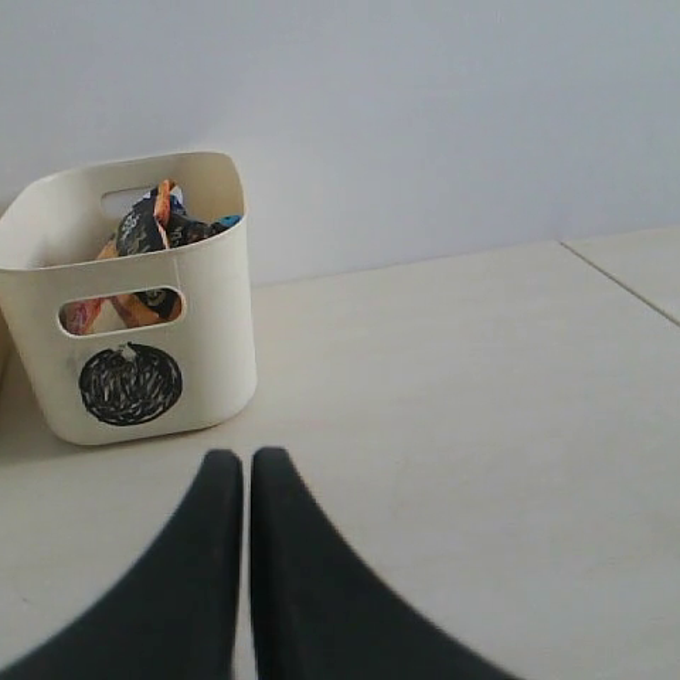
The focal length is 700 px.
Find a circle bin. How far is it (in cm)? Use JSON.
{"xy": [43, 247], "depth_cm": 59.6}
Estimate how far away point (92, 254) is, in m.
0.66
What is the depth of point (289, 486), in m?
0.10
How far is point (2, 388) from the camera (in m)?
0.58
